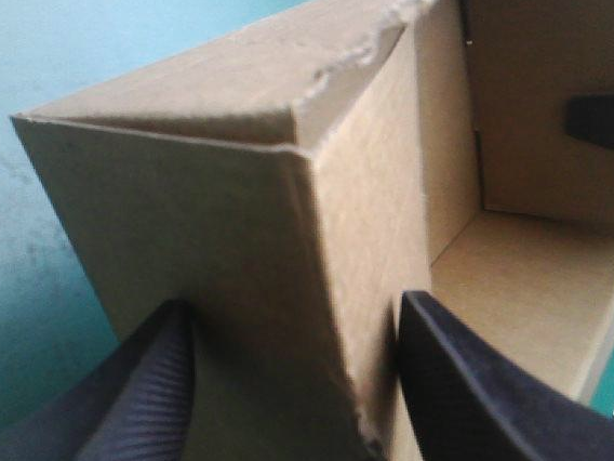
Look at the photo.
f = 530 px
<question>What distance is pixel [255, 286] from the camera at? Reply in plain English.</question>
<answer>Close to 10.0cm.</answer>
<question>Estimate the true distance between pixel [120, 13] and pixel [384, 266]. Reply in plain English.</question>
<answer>Around 41.0cm.</answer>
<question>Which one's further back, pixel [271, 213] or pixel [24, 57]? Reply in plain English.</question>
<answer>I'd go with pixel [24, 57].</answer>
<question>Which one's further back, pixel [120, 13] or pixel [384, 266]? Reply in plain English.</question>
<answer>The farther one is pixel [120, 13].</answer>
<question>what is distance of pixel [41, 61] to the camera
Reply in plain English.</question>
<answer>Roughly 37.5cm from the viewpoint.</answer>
